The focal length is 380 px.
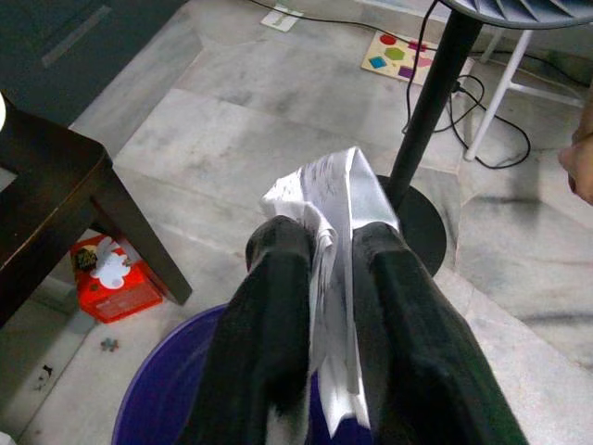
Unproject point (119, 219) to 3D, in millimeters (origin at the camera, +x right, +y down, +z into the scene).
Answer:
(-211, 2, 445)

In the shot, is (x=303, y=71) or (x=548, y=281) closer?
(x=548, y=281)

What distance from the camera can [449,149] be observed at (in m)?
0.910

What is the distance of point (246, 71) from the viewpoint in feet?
3.344

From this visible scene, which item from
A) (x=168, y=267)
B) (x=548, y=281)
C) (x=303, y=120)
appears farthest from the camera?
(x=303, y=120)

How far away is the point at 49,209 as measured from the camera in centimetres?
33.1

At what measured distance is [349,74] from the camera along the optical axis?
1022mm

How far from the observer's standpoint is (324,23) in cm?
112.6

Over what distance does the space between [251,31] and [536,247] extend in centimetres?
94.0

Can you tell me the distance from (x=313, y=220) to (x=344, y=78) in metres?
0.999

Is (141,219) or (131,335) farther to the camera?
(131,335)

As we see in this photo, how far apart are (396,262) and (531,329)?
799 millimetres

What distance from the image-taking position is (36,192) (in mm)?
338

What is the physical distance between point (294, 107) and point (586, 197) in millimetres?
650

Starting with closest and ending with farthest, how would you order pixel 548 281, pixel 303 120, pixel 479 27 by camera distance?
pixel 479 27, pixel 548 281, pixel 303 120

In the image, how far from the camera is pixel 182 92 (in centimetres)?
97.8

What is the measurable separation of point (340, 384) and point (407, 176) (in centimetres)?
57.5

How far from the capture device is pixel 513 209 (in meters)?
0.838

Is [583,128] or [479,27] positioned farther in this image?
[583,128]

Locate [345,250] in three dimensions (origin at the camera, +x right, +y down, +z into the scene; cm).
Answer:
(1.2, 0.8, 9.1)

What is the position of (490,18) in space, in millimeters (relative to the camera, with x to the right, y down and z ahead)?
(140, -145, 270)

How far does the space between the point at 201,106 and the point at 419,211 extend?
0.597 metres

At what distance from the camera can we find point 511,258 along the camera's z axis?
2.568ft
